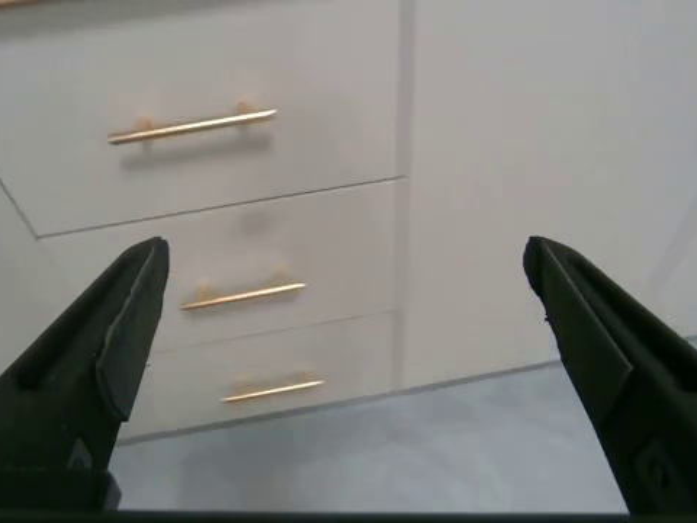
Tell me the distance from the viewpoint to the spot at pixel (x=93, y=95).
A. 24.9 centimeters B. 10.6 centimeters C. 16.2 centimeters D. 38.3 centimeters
D
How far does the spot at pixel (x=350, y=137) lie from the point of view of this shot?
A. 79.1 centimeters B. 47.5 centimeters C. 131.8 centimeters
B
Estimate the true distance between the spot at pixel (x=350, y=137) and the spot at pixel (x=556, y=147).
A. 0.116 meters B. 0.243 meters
B
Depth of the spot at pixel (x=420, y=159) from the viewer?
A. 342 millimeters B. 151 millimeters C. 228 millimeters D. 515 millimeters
D
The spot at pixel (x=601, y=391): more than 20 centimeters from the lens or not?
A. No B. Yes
A
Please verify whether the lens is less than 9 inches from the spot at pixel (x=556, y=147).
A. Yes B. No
B
